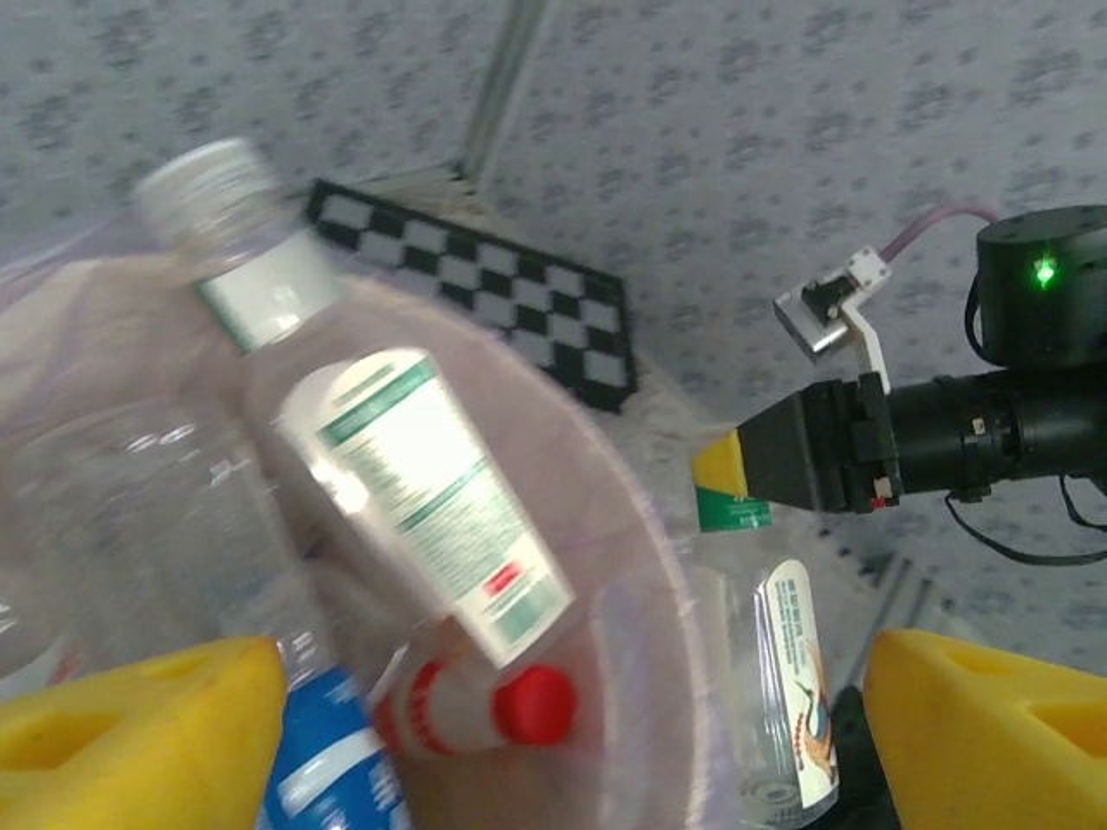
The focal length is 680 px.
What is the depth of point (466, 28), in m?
0.753
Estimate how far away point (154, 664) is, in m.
0.081
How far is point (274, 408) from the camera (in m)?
0.251
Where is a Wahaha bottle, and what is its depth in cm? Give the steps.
Location: (367, 440)
Edges: (214, 144), (480, 652)
Size in pixels = √((480 - 214)² + (652 - 144)²) = 573 px
Real size ≈ 19.1 cm
Distance from the camera = focal length × real size / size in pixels = 680 × 19.1 / 573 = 22.7 cm
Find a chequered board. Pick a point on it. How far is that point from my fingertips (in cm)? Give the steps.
Where the fingertips would meet: at (571, 671), depth ≈ 9.3 cm
Chequered board: at (559, 310), depth ≈ 72.0 cm
Forward = object depth - fingertip depth = 72.0 - 9.3 = 62.7 cm
Right of the fingertips ≈ -0.4 cm
Down from the fingertips ≈ -14.7 cm
Total distance = √(forward² + right² + down²) = √(62.7² + (-0.4)² + (-14.7)²) = 64.4 cm
